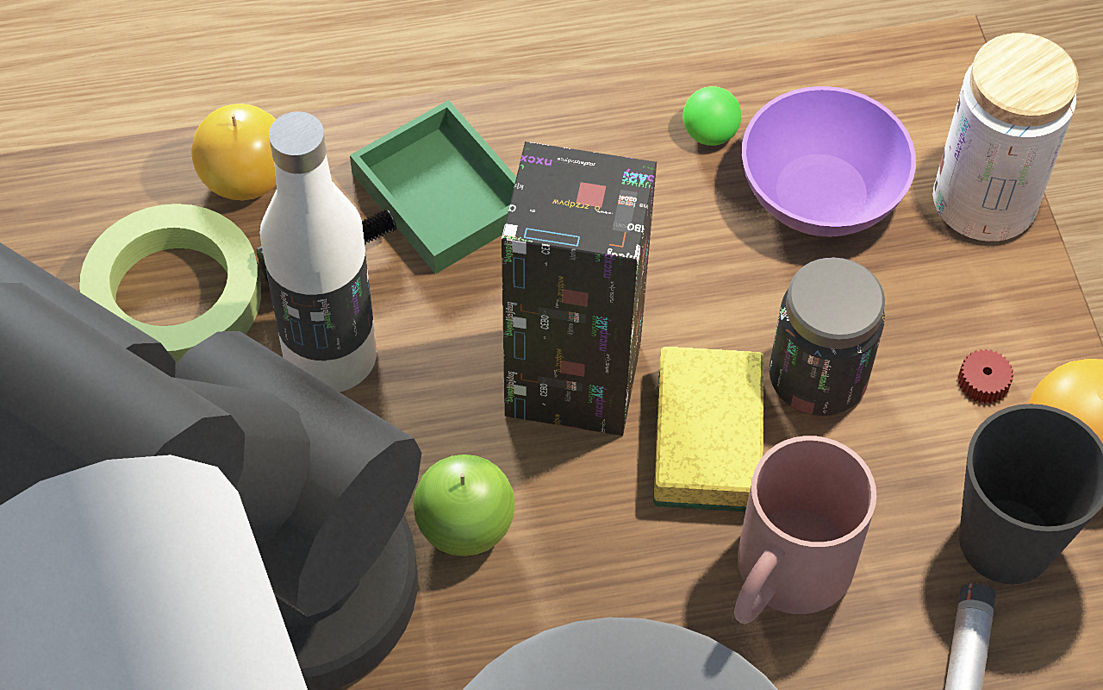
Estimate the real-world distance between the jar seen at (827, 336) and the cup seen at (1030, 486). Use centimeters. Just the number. 16
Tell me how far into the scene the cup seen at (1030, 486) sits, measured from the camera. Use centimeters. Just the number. 127
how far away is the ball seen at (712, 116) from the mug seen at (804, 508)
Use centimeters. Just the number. 28
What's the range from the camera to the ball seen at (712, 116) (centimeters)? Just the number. 140
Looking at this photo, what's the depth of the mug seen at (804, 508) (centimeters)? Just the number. 128
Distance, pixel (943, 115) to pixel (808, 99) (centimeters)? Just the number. 11
